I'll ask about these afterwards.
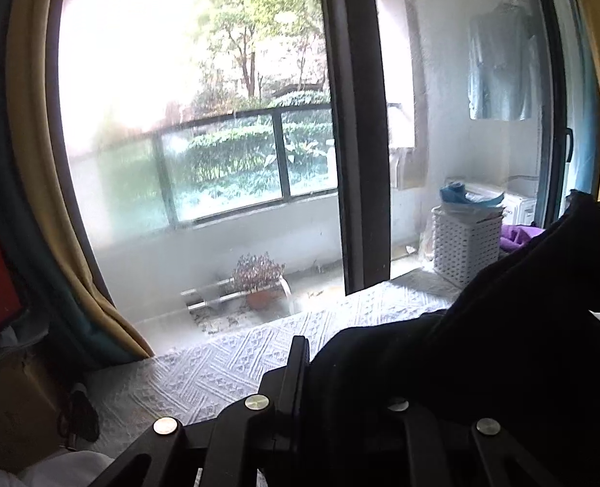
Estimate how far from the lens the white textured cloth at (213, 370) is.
13.6 inches
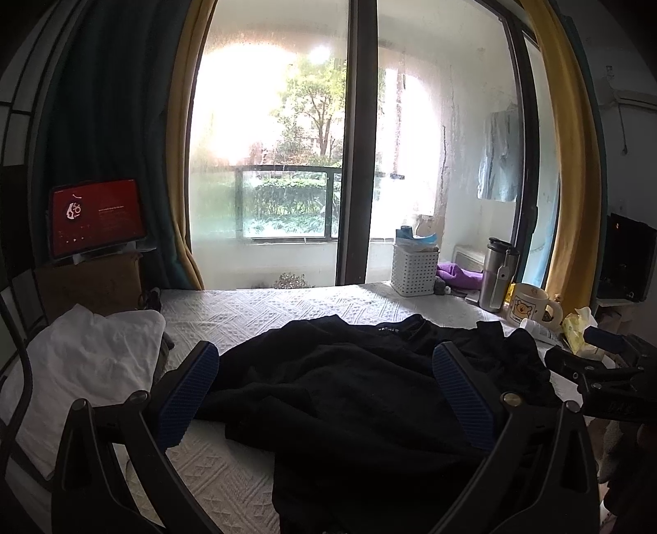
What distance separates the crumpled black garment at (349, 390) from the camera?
11.8 inches
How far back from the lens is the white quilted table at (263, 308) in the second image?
20.6 inches
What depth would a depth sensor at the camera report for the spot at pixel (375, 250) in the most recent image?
28.8 inches
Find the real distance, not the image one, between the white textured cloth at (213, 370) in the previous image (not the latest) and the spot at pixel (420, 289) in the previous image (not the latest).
13.4 inches
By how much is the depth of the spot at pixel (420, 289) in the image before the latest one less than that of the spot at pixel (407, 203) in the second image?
9.8 inches
